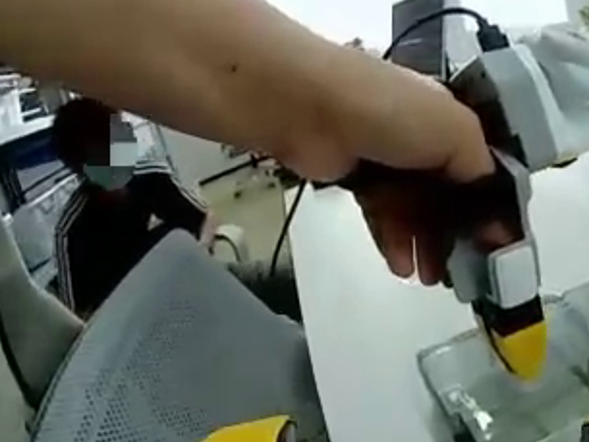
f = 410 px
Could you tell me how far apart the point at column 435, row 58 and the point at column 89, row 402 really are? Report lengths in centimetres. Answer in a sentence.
Measured point to point, the point at column 435, row 58 and the point at column 89, row 402 are 92.9 centimetres apart.
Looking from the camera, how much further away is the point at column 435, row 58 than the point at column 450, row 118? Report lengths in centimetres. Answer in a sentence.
Relative to the point at column 450, row 118, the point at column 435, row 58 is further back by 70.0 centimetres.
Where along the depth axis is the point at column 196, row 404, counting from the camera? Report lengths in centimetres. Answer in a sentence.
In this image, the depth of the point at column 196, row 404 is roughly 25.8 centimetres.
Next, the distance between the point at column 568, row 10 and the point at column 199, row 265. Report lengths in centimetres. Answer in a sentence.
The direct distance between the point at column 568, row 10 and the point at column 199, row 265 works out to 513.6 centimetres.
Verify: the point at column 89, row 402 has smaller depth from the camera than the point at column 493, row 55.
nope
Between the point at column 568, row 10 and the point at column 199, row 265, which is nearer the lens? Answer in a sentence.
Looking at the point at column 199, row 265 and the point at column 568, row 10, what sits nearer the lens is the point at column 199, row 265.
